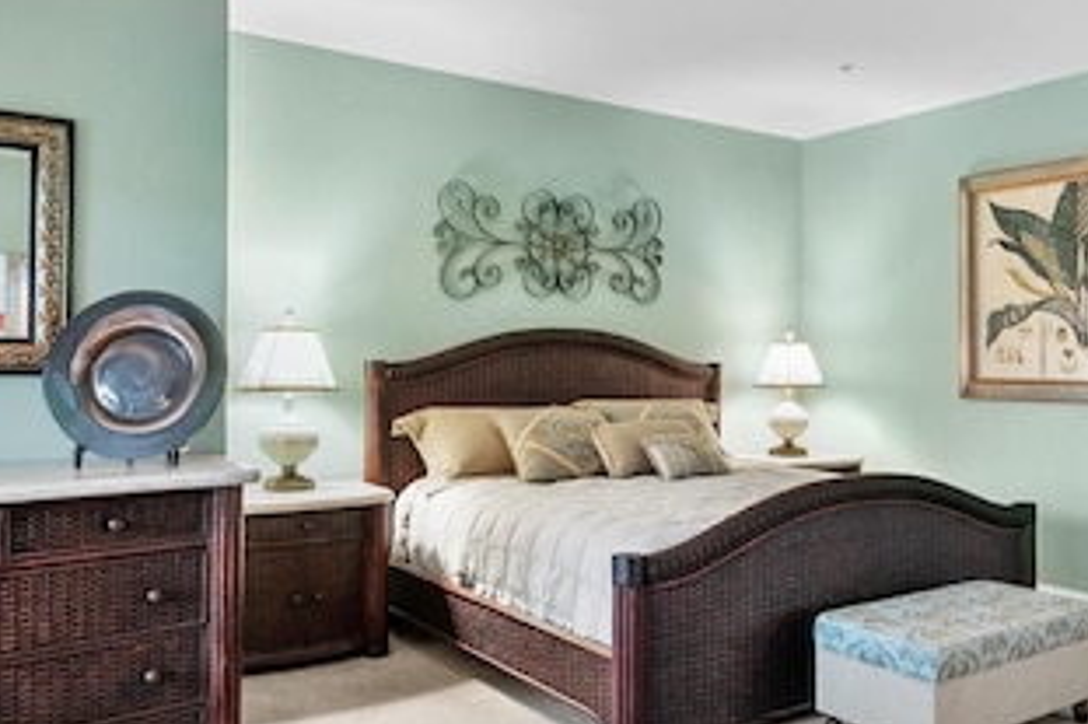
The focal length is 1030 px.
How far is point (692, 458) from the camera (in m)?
4.605
